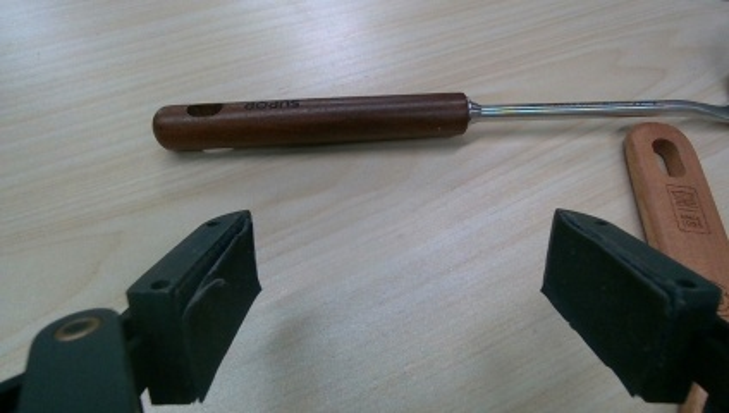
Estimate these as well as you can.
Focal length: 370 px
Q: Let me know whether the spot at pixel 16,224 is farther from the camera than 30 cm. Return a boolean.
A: False
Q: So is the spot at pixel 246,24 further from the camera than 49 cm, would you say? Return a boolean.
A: False
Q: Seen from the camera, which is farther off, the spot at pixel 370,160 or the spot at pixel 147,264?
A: The spot at pixel 370,160
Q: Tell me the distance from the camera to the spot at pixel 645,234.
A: 14.0 cm
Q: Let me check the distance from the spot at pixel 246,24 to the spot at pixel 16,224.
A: 14.1 cm
